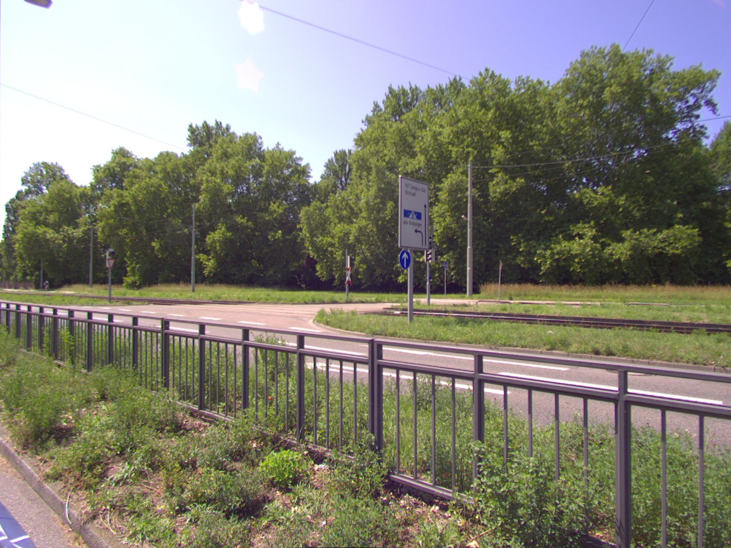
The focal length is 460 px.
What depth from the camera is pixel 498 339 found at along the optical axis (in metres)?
11.3

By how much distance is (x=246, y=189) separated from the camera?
67.3m

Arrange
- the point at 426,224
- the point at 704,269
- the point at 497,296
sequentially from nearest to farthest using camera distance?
the point at 426,224 < the point at 497,296 < the point at 704,269

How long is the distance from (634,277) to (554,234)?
7012 millimetres

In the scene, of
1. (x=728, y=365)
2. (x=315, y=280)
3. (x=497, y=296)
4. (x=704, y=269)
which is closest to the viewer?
(x=728, y=365)

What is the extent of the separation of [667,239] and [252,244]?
5812 centimetres

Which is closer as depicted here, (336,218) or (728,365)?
(728,365)

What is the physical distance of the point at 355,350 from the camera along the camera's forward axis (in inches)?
428

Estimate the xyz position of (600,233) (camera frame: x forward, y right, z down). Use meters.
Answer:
(41.45, 20.75, -3.49)

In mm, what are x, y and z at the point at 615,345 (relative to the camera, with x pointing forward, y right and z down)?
(9847, 5239, 1450)

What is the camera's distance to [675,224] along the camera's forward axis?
1492 inches

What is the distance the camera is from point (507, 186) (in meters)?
39.9

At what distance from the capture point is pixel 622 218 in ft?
129

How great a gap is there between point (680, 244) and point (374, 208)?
87.9 feet

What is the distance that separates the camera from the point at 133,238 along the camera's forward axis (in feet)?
226

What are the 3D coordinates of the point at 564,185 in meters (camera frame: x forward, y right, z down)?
(44.09, 18.82, -8.12)

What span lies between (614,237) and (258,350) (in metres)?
38.1

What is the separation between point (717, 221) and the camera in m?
42.0

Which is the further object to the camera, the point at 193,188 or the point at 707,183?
the point at 193,188

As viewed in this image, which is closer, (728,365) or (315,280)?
(728,365)

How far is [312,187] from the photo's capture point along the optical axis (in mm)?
75563

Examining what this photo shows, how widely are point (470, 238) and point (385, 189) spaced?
593 inches

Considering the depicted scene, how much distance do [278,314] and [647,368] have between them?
1598 centimetres
